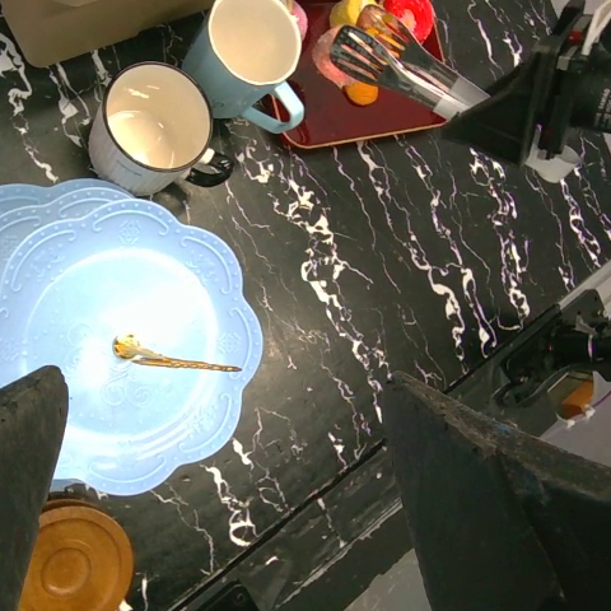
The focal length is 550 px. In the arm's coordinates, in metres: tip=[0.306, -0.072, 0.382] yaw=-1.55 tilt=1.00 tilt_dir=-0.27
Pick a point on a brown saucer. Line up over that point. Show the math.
Brown saucer: at (80, 572)
Spot straight below the gripper: (105, 361)
Error right in the image ≈ 0.015 m, ignoring height (the point only appears left of the landing spot because of the viewpoint)
Error up in the image ≈ -0.178 m
Image right, in the arm's axes = (cos(yaw), sin(yaw)) = (cos(-1.55), sin(-1.55)) = (0.021, -1.000)
Image up, in the arm's axes = (-sin(yaw), cos(yaw)) = (1.000, 0.021)
Move = error right × image right + error up × image up = 0.015 × (0.021, -1.000) + (-0.178) × (1.000, 0.021) = (-0.178, -0.019) m
Target = tip + move = (0.306, -0.072) + (-0.178, -0.019) = (0.128, -0.091) m
Length of the move = √((-0.178)² + (-0.019)²) = 0.179 m
Lined up already (within 0.02 m)? 0.179 ≥ 0.02, so no
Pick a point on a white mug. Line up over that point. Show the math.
White mug: at (152, 127)
Spot straight below the gripper: (105, 361)
Error right in the image ≈ 0.054 m
Error up in the image ≈ 0.178 m
Image right, in the arm's axes = (cos(yaw), sin(yaw)) = (cos(-1.55), sin(-1.55)) = (0.021, -1.000)
Image up, in the arm's axes = (-sin(yaw), cos(yaw)) = (1.000, 0.021)
Move = error right × image right + error up × image up = 0.054 × (0.021, -1.000) + 0.178 × (1.000, 0.021) = (0.179, -0.050) m
Target = tip + move = (0.306, -0.072) + (0.179, -0.050) = (0.485, -0.122) m
Length of the move = √(0.179² + (-0.050)²) = 0.186 m
Lined up already (within 0.02 m)? 0.186 ≥ 0.02, so no
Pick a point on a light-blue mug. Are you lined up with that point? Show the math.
Light-blue mug: at (242, 56)
Spot straight below the gripper: (105, 361)
Error right in the image ≈ 0.124 m
Error up in the image ≈ 0.242 m
Image right, in the arm's axes = (cos(yaw), sin(yaw)) = (cos(-1.55), sin(-1.55)) = (0.021, -1.000)
Image up, in the arm's axes = (-sin(yaw), cos(yaw)) = (1.000, 0.021)
Move = error right × image right + error up × image up = 0.124 × (0.021, -1.000) + 0.242 × (1.000, 0.021) = (0.245, -0.119) m
Target = tip + move = (0.306, -0.072) + (0.245, -0.119) = (0.551, -0.191) m
Length of the move = √(0.245² + (-0.119)²) = 0.272 m
Lined up (within 0.02 m)? 0.272 ≥ 0.02, so no
